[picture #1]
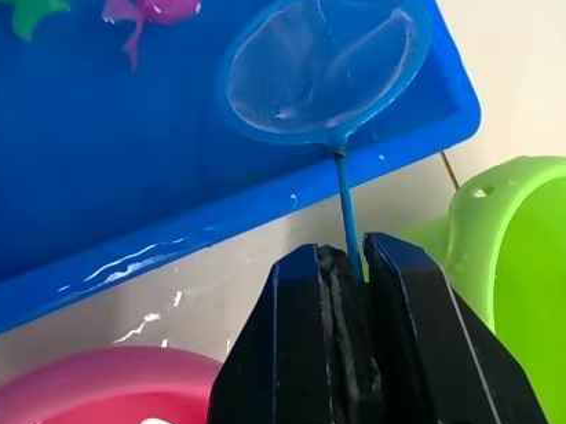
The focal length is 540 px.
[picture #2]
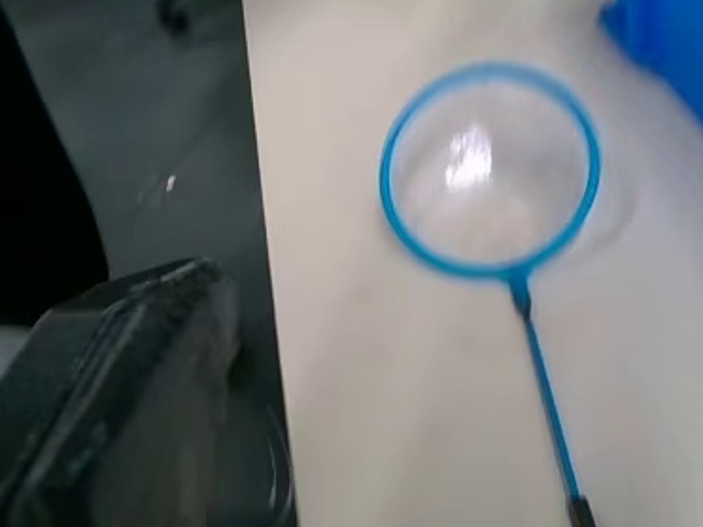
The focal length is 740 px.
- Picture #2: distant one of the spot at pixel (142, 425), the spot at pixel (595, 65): the spot at pixel (595, 65)
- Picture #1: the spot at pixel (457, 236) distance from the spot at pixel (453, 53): 8.5cm
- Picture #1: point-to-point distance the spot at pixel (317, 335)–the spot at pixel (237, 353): 1.0cm
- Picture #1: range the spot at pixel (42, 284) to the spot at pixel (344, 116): 9.6cm
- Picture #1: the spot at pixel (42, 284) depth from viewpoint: 14.5cm
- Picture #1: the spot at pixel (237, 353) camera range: 6.6cm
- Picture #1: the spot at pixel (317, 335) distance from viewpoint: 6.4cm
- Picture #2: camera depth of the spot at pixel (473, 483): 20.1cm
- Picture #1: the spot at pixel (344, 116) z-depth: 16.0cm
